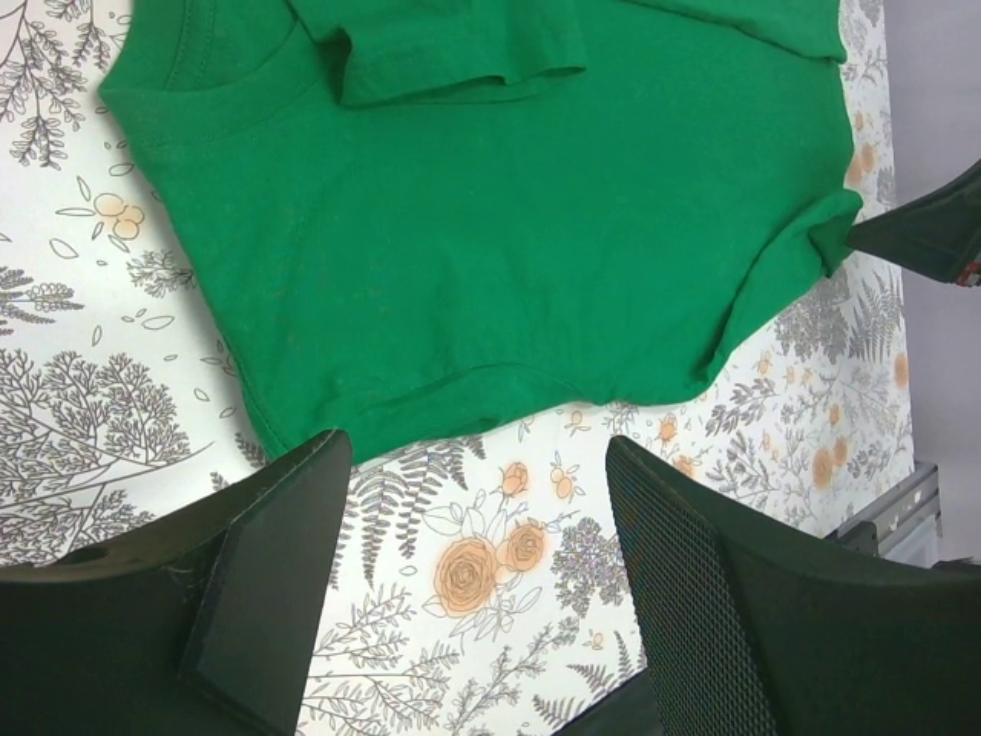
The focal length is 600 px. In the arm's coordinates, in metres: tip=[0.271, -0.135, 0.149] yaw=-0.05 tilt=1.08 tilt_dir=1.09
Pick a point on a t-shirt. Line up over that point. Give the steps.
T-shirt: at (462, 215)
Going straight down, the gripper lands at: (281, 428)
Offset right in the picture ≈ 0.086 m
Offset up in the picture ≈ 0.105 m
Picture right, in the arm's axes = (cos(yaw), sin(yaw)) = (cos(-0.05), sin(-0.05)) = (0.999, -0.050)
Picture up, in the arm's axes = (-sin(yaw), cos(yaw)) = (0.050, 0.999)
Move = offset right × picture right + offset up × picture up = 0.086 × (0.999, -0.050) + 0.105 × (0.050, 0.999) = (0.091, 0.101) m
Goal = tip + move = (0.271, -0.135) + (0.091, 0.101) = (0.362, -0.034) m
Length of the move = √(0.091² + 0.101²) = 0.136 m
Lined up before moving (within 0.02 m)? 0.136 ≥ 0.02, so no
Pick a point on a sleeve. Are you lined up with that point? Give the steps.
Sleeve: at (414, 49)
Going straight down, the gripper lands at: (281, 428)
Offset right in the picture ≈ 0.046 m
Offset up in the picture ≈ 0.168 m
Picture right, in the arm's axes = (cos(yaw), sin(yaw)) = (cos(-0.05), sin(-0.05)) = (0.999, -0.050)
Picture up, in the arm's axes = (-sin(yaw), cos(yaw)) = (0.050, 0.999)
Move = offset right × picture right + offset up × picture up = 0.046 × (0.999, -0.050) + 0.168 × (0.050, 0.999) = (0.054, 0.166) m
Goal = tip + move = (0.271, -0.135) + (0.054, 0.166) = (0.325, 0.031) m
Length of the move = √(0.054² + 0.166²) = 0.175 m
Lined up (within 0.02 m)? 0.175 ≥ 0.02, so no
